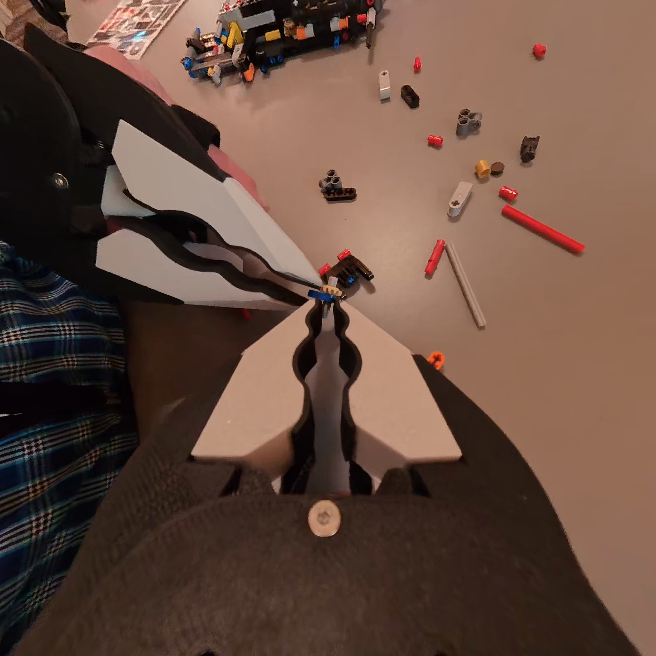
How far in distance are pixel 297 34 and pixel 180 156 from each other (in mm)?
254

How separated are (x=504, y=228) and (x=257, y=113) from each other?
0.801 ft

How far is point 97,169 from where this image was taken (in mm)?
116

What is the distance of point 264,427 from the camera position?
70 mm

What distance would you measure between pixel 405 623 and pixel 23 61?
0.182 m

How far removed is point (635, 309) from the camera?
13.8 cm

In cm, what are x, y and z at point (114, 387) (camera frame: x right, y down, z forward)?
(-14.3, 4.0, 18.5)

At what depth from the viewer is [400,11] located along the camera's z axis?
25.4 cm

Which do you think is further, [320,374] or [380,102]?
[380,102]

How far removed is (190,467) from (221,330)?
0.144 meters

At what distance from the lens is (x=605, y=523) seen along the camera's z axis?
116 millimetres

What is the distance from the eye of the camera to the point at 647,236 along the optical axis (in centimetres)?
14.6

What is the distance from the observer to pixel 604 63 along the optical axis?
185mm

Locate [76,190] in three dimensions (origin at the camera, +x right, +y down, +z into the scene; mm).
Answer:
(-105, -57, 114)

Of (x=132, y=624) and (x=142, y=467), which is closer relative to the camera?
(x=132, y=624)

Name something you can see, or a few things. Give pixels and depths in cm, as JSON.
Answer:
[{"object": "brown table", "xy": [532, 390], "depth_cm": 13.8}, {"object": "short light grey axle", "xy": [333, 281], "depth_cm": 15.3}, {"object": "printed sheet", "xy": [135, 25], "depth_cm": 38.5}, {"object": "long red axle", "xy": [543, 229], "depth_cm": 15.6}, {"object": "part-built black model", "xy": [284, 32], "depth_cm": 27.6}]

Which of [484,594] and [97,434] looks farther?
[97,434]

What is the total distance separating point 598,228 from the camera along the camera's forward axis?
154mm
